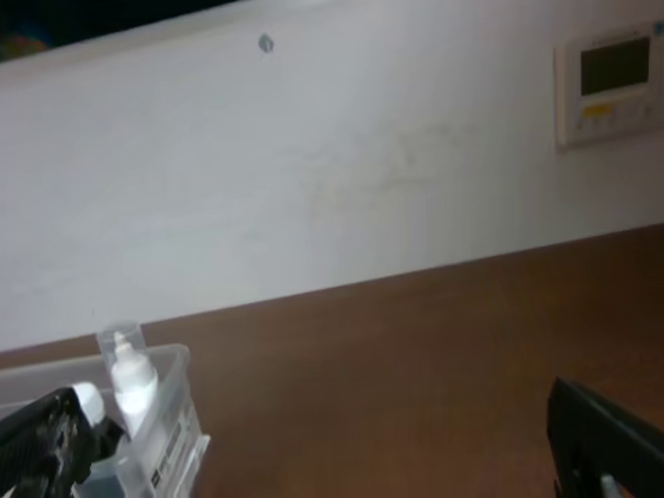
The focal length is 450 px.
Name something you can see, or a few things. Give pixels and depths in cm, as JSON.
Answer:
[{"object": "small screen", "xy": [619, 80], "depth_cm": 58.0}]

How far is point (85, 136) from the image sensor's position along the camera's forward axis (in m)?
0.569

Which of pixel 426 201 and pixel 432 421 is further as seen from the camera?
pixel 426 201

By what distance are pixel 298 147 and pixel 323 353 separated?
269 mm

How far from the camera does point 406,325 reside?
52.2 centimetres

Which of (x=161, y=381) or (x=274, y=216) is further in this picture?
(x=274, y=216)

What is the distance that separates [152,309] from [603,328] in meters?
0.569

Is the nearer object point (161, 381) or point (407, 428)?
point (161, 381)

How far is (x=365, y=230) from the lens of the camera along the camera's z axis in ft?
2.085

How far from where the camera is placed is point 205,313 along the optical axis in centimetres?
65.1

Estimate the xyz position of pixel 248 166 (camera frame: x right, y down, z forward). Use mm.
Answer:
(-113, -111, 597)

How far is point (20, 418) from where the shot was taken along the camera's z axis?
0.070 metres

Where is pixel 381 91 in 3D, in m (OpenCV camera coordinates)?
(0.061, -0.199, 0.573)

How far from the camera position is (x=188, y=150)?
58.5 centimetres

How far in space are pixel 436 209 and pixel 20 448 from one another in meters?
0.602

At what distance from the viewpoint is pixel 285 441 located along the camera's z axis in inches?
15.00

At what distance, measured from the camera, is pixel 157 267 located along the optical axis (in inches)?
25.03

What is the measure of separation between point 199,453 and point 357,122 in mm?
424
